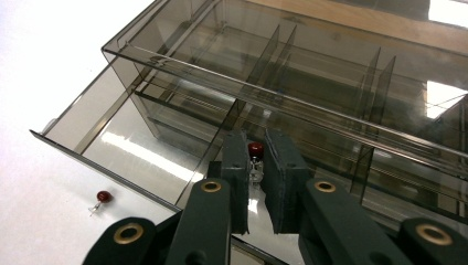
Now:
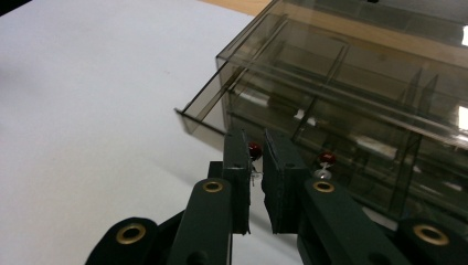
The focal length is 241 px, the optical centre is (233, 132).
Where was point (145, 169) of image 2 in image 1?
[53, 198]
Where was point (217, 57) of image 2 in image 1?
[104, 51]
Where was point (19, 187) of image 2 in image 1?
out of view
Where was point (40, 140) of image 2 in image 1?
out of view
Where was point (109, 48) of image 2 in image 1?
[19, 43]
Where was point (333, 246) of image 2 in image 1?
on the gripper
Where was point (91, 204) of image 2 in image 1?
out of view
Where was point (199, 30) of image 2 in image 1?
[132, 16]
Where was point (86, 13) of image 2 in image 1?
out of view
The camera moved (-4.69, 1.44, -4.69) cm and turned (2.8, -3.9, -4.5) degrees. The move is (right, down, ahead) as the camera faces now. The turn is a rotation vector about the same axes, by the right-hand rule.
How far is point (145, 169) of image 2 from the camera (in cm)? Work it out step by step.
In image 1: (53, 198)
Lens distortion: small
With the camera's turn undone = (53, 198) rotated by (-2.8, 3.9, 4.5) degrees = (70, 194)
Parallax in x = 70 - 145 = -75 px
Pixels from centre = 70 - 233 = -163 px
Depth = (focal length * move right - pixels from centre * move ahead) / parallax = (241 * (-4.69) - (-163) * (-4.69)) / (-75) = (-1130.29 - 764.47) / (-75) = -1894.76 / (-75) = 25.3 cm
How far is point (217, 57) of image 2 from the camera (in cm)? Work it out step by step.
In image 1: (104, 51)
Lens distortion: small
With the camera's turn undone = (104, 51) rotated by (-2.8, 3.9, 4.5) degrees = (132, 58)
Parallax in x = 132 - 217 = -85 px
Pixels from centre = 132 - 233 = -101 px
Depth = (focal length * move right - pixels from centre * move ahead) / parallax = (241 * (-4.69) - (-101) * (-4.69)) / (-85) = (-1130.29 - 473.69) / (-85) = -1603.98 / (-85) = 18.9 cm
